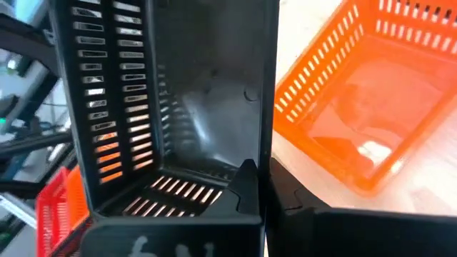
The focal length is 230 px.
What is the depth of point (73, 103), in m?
0.125
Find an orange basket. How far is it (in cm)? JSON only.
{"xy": [365, 92], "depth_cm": 23.7}
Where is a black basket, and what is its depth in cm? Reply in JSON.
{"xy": [168, 60], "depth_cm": 15.2}
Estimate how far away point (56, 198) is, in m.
0.526
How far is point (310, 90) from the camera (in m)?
0.251
